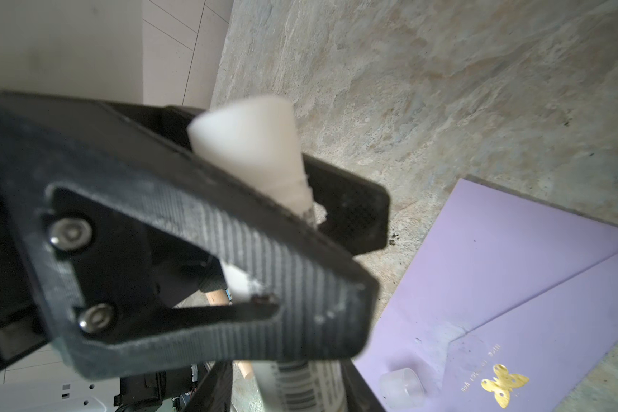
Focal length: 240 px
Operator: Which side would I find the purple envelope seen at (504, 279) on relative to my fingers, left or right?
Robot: right
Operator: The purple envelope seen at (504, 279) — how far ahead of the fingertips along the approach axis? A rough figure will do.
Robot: 0.08 m
